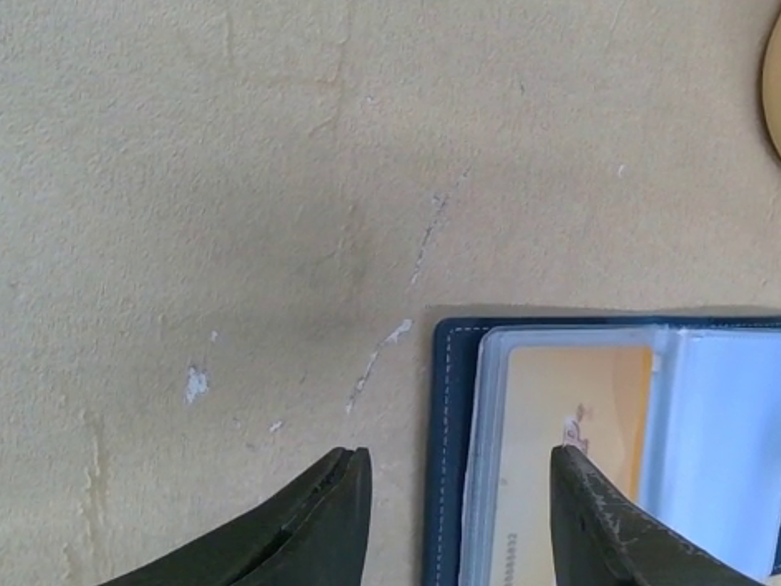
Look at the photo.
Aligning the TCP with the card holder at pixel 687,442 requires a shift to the right.
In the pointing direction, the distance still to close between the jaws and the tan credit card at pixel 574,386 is 5.4 cm.
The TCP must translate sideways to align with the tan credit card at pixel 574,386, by 3.2 cm to the right.
